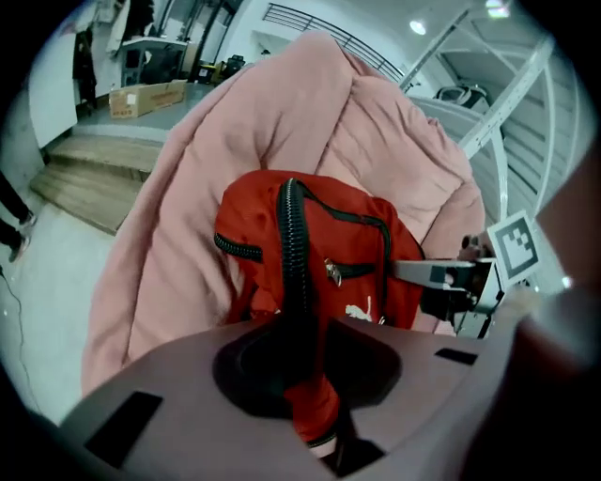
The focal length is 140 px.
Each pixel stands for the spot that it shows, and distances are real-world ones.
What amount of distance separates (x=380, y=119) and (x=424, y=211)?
222mm

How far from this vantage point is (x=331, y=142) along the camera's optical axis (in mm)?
216

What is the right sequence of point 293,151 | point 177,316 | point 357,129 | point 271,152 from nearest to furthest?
1. point 177,316
2. point 271,152
3. point 293,151
4. point 357,129

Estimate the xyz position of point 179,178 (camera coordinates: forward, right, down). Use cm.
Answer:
(7.8, -8.5, -4.4)

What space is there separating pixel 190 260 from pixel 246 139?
111 millimetres

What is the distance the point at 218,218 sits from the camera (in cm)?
11.3

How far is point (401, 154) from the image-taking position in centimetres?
20.0

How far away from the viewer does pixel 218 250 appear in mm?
107

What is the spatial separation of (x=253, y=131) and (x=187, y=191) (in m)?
0.079

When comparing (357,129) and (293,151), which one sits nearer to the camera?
(293,151)

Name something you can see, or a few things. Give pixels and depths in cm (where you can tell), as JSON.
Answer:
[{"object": "backpack", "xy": [329, 253]}, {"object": "pink padded seat", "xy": [235, 131], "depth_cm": 9.8}]

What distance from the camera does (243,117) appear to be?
0.098m

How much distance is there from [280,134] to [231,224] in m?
0.108

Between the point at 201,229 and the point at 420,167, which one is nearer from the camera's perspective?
the point at 201,229

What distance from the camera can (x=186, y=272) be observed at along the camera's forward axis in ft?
0.267

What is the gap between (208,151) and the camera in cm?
8.9

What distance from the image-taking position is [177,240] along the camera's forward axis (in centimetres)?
7.9

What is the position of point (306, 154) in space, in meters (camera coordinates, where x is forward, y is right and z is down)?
(0.179, 0.009, -0.119)
